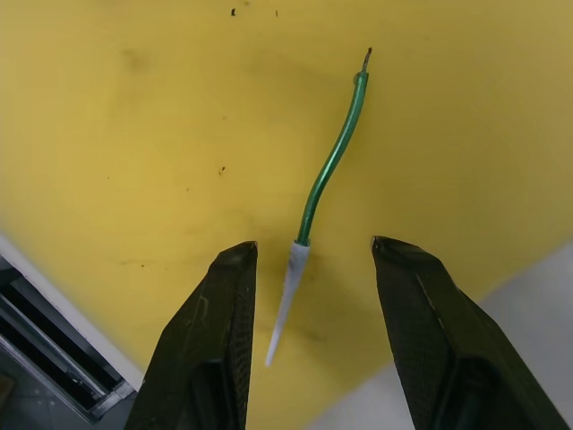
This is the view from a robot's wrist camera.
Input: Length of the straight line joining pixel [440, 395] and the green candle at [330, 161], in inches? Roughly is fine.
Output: Estimated: 2 in.
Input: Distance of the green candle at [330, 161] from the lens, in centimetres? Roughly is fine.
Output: It's 9 cm away.
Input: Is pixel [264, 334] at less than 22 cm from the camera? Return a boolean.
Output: true
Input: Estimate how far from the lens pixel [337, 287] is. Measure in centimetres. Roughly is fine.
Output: I'd say 11 cm.
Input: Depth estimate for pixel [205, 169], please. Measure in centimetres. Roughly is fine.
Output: It's roughly 10 cm from the lens.
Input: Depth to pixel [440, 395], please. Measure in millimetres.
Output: Somewhere near 63 mm.
